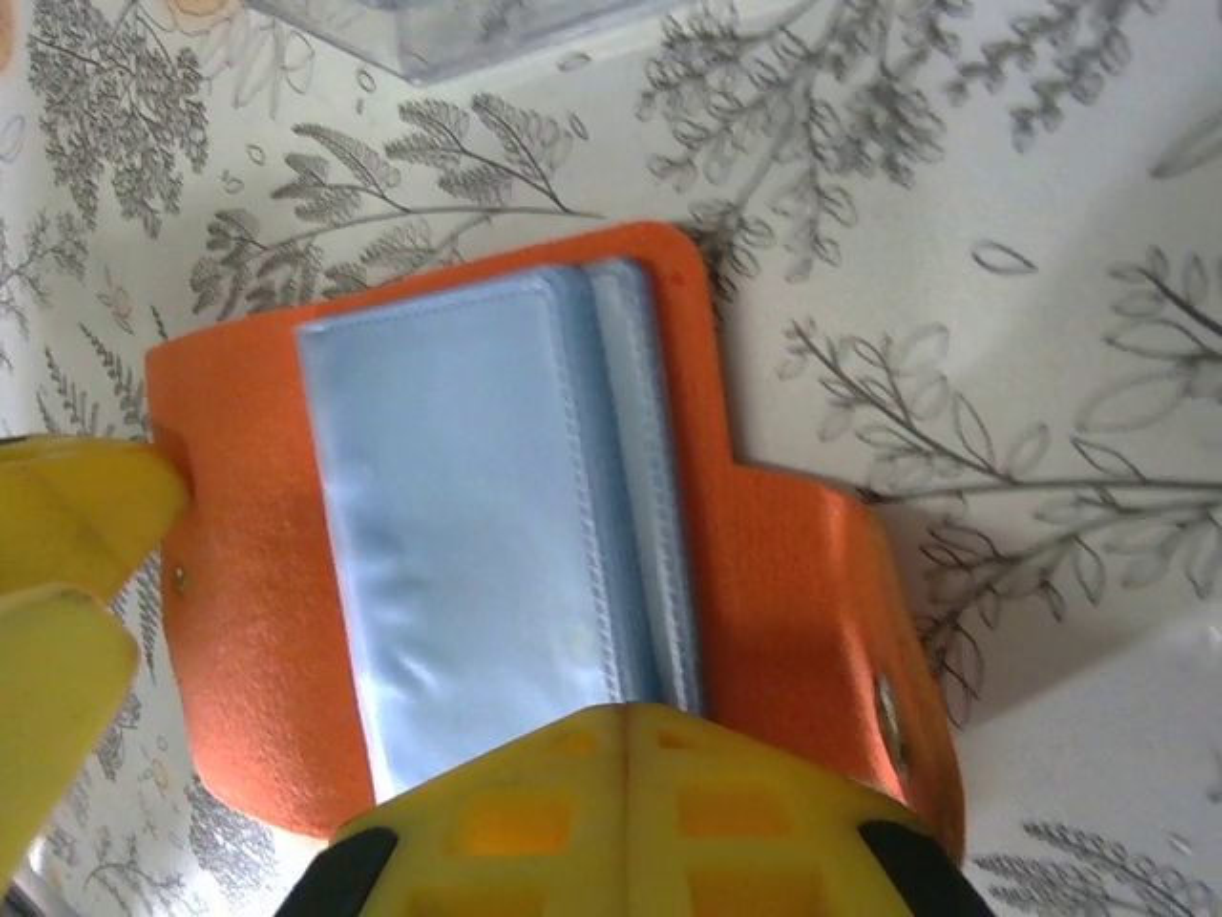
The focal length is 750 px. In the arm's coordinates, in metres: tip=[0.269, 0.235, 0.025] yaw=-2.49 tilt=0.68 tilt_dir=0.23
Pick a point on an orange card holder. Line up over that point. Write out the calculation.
Orange card holder: at (816, 669)
Where the gripper would land: (684, 697)
Offset right in the picture: about 0.020 m
Offset up in the picture: about 0.011 m
Picture right, in the arm's axes = (cos(yaw), sin(yaw)) = (cos(-2.49), sin(-2.49)) = (-0.795, -0.606)
Picture up, in the arm's axes = (-sin(yaw), cos(yaw)) = (0.606, -0.795)
Move = offset right * picture right + offset up * picture up = 0.020 * (-0.795, -0.606) + 0.011 * (0.606, -0.795) = (-0.009, -0.021) m
Target = tip + move = (0.269, 0.235) + (-0.009, -0.021) = (0.260, 0.214) m
Distance to move = sqrt((-0.009)^2 + (-0.021)^2) = 0.023 m
Lined up already (within 0.02 m)? 0.023 >= 0.02, so no
